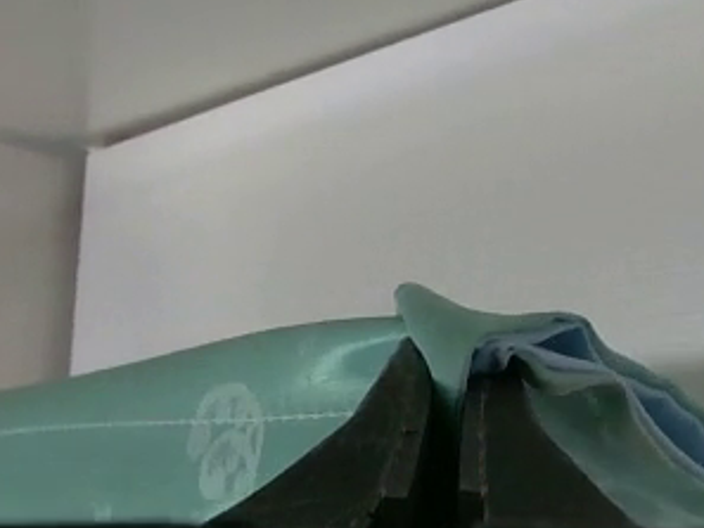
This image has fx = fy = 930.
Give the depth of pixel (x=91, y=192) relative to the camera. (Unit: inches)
39.2 inches
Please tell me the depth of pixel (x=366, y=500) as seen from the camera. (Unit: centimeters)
8.4 centimeters
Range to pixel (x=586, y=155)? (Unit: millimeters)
555 millimeters
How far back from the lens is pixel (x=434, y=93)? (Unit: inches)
25.9 inches
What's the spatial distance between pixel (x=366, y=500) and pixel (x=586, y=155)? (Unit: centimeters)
50.0 centimeters
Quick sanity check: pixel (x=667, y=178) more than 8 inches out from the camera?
yep
